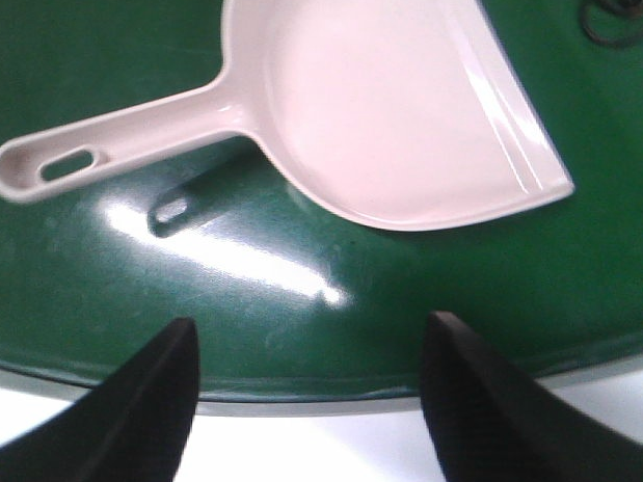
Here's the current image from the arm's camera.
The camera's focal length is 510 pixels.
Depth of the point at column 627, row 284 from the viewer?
31.3 cm
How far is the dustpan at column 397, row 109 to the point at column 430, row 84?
2.8 cm
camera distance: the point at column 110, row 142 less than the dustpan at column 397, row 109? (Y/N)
Y
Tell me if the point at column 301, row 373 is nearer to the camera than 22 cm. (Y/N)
N
